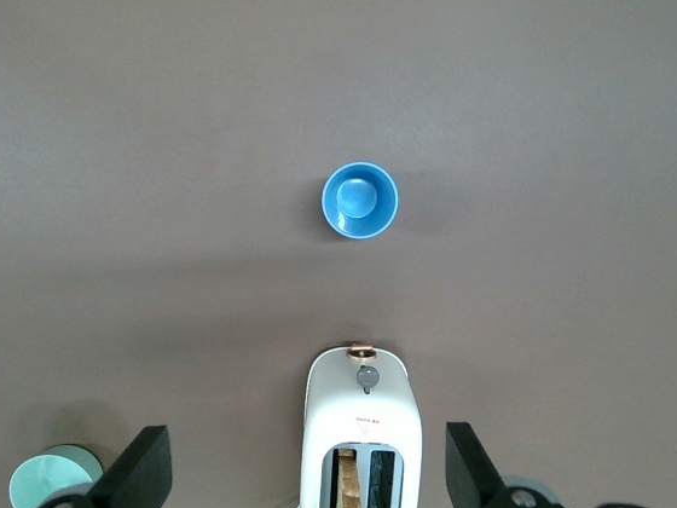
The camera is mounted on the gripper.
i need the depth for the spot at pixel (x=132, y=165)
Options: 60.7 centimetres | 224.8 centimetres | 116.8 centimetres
60.7 centimetres

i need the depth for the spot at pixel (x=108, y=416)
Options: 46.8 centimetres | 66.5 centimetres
66.5 centimetres

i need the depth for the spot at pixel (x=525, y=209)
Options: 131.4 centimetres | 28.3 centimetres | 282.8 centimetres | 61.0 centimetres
61.0 centimetres

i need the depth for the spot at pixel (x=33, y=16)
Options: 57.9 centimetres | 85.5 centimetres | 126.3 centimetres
57.9 centimetres

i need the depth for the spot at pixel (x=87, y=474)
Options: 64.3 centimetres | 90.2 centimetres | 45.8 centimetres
64.3 centimetres

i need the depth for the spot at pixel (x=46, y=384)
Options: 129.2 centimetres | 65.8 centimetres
65.8 centimetres

